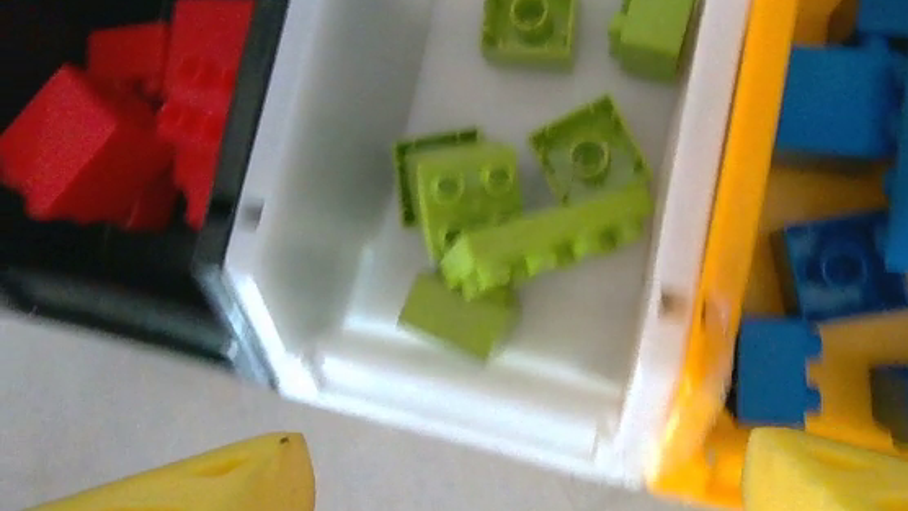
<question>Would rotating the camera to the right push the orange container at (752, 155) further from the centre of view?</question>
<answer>no</answer>
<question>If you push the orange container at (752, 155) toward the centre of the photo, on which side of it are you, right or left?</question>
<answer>right</answer>
